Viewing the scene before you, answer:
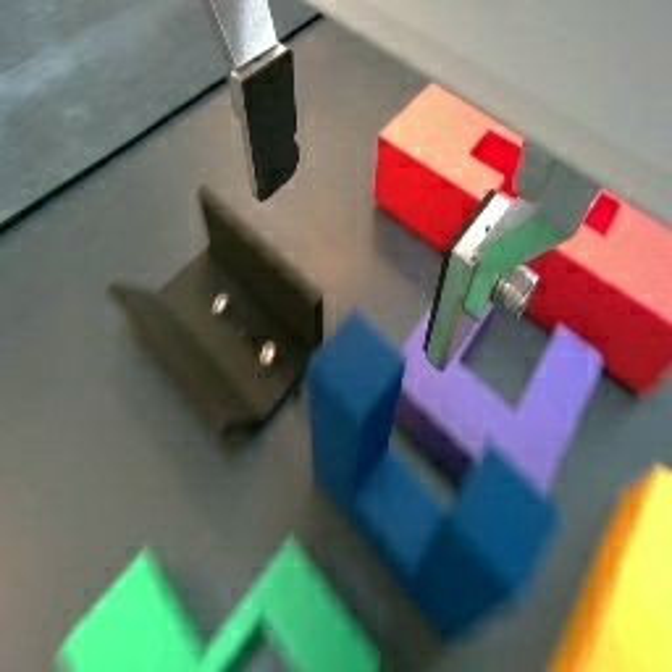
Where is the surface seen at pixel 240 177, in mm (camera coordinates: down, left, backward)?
(-111, 82, -381)

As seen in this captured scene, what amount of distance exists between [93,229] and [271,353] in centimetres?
19.5

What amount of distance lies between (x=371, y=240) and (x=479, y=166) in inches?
3.65

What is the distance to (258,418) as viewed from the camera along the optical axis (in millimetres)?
259

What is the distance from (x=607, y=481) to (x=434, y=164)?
0.196 metres

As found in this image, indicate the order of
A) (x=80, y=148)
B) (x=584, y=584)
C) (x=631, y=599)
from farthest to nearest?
1. (x=80, y=148)
2. (x=584, y=584)
3. (x=631, y=599)

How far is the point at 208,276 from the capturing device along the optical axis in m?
0.318

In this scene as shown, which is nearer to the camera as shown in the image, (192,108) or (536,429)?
(536,429)

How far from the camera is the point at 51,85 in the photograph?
364 mm

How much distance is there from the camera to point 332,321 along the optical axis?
1.005ft

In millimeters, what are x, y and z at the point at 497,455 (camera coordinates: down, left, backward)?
(34, -63, -153)

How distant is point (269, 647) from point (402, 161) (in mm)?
262

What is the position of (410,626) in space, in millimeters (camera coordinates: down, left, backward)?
(116, -44, -216)

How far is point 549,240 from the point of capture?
98 mm

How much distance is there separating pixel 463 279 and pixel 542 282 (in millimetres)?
203

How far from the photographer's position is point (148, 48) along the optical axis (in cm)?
40.8

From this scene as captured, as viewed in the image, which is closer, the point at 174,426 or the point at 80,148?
the point at 174,426

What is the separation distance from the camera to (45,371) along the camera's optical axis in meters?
0.287

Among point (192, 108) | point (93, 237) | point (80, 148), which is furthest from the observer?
point (192, 108)

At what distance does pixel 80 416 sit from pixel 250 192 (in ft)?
0.639

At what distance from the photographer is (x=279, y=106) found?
0.532ft

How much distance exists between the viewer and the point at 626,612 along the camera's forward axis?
0.185 metres

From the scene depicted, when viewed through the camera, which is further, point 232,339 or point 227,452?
point 232,339
